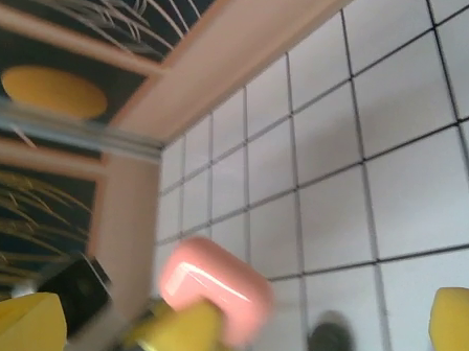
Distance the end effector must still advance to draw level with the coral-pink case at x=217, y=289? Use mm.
88

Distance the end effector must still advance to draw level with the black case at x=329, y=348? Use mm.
194

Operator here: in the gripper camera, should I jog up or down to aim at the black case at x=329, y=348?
down

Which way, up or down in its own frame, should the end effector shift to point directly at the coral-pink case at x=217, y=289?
down

